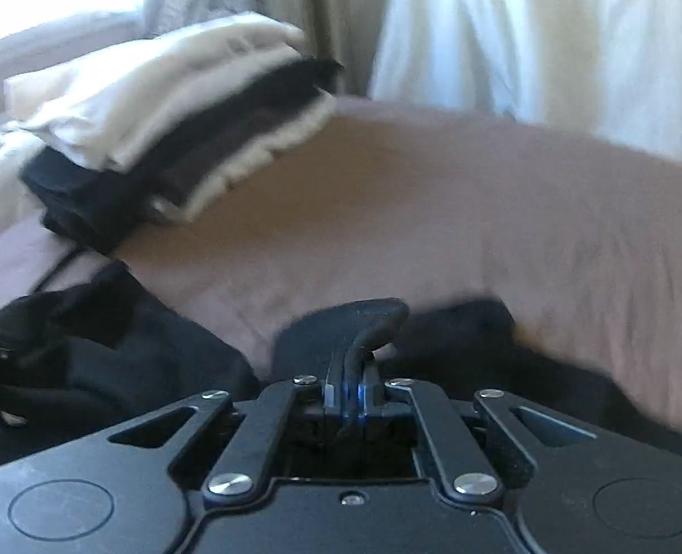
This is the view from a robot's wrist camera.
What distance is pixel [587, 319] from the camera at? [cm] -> 28.8 centimetres.
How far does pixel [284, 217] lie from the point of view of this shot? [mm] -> 447 millimetres.
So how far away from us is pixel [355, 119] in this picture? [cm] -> 68.2 centimetres.
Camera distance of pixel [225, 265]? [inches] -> 15.3 inches.
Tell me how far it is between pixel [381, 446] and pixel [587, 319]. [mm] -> 265 millimetres.
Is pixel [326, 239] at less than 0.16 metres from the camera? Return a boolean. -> False
